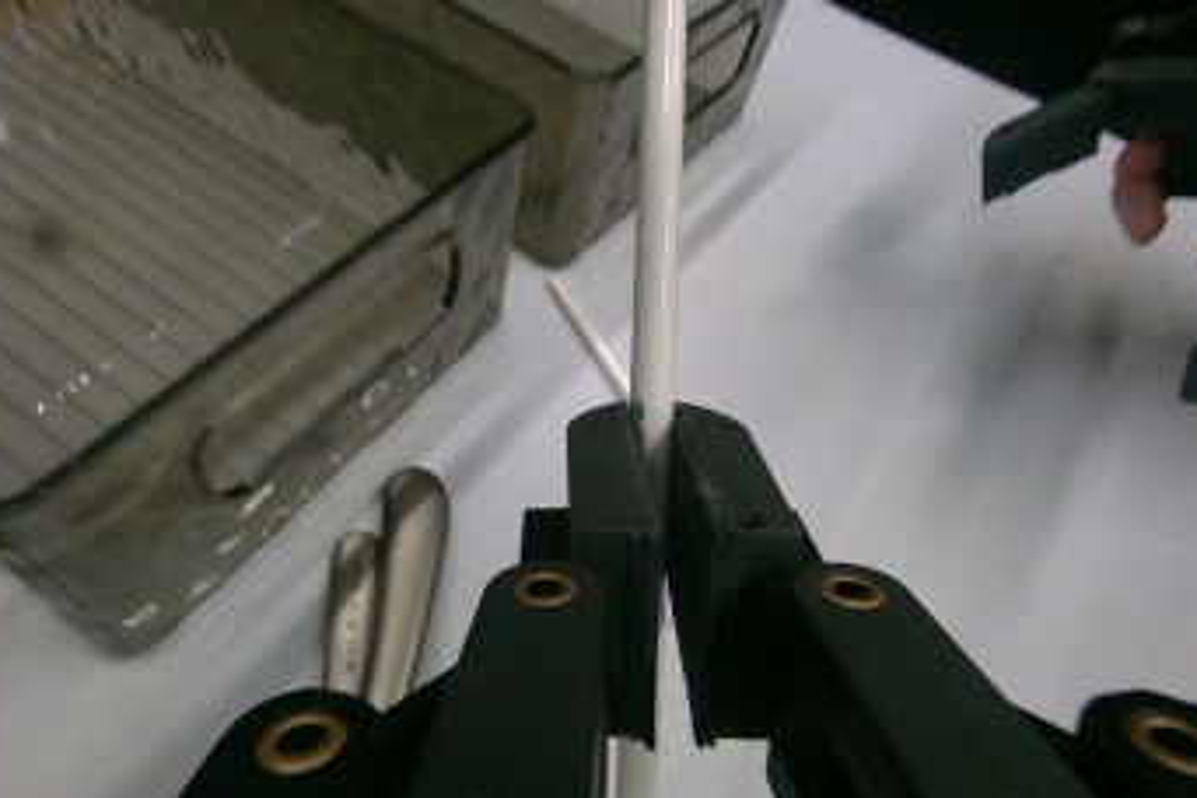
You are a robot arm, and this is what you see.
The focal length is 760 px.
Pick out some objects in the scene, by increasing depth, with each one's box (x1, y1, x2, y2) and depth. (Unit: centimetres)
- silver cutlery handle: [322, 532, 382, 696]; 19.3 cm
- silver cutlery handle: [364, 469, 448, 710]; 20.0 cm
- clear gray plastic bin: [340, 0, 784, 266]; 35.7 cm

